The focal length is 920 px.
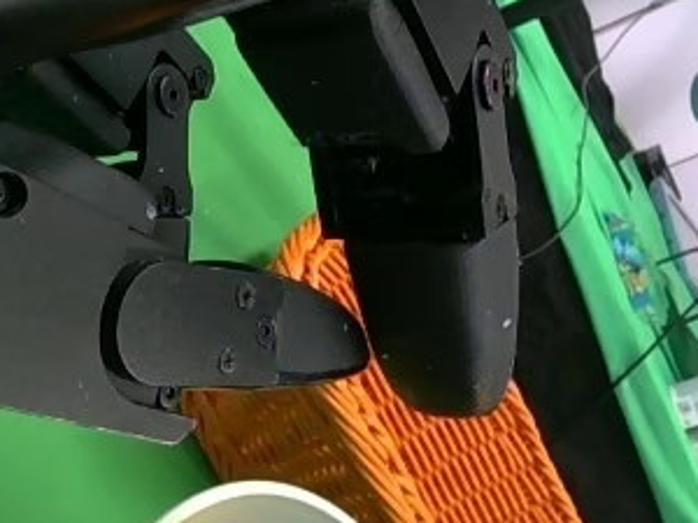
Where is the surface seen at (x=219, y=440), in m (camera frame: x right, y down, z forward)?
(-0.052, 0.072, 0.379)

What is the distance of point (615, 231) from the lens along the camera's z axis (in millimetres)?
1065

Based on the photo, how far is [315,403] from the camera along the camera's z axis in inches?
12.98

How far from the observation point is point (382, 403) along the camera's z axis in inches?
19.83

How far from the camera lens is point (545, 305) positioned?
3.226 ft

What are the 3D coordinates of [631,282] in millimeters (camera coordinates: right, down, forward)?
(325, 24, 1041)

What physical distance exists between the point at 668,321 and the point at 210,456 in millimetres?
922

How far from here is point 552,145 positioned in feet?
3.081

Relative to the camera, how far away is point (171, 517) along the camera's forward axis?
0.228 metres

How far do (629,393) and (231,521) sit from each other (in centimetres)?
81.8

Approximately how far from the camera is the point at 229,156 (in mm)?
490

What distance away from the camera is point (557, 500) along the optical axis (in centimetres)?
51.6

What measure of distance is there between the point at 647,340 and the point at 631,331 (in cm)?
5.4

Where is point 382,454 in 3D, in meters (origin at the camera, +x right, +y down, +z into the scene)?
(0.012, 0.068, 0.329)

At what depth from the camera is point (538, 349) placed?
1003mm

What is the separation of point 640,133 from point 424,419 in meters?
1.566
